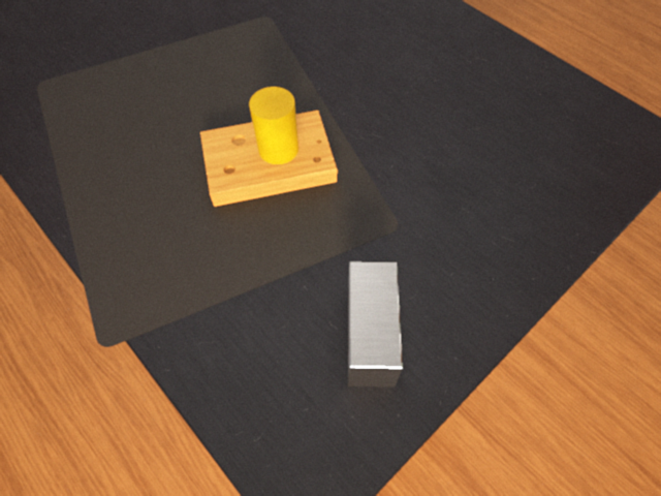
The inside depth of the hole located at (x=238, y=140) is 0.004 m.
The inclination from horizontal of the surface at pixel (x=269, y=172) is 0°.
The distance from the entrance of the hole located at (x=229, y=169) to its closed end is 0.005 m.
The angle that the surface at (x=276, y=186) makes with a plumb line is 1°.
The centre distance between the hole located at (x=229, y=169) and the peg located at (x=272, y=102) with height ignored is 0.051 m.
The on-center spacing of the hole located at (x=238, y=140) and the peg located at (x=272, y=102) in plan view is 0.040 m.
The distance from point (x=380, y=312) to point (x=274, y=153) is 0.184 m.
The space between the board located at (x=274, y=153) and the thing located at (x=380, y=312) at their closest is 0.112 m.
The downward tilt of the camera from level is 60°.
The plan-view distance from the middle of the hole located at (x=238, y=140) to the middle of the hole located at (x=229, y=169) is 0.036 m.
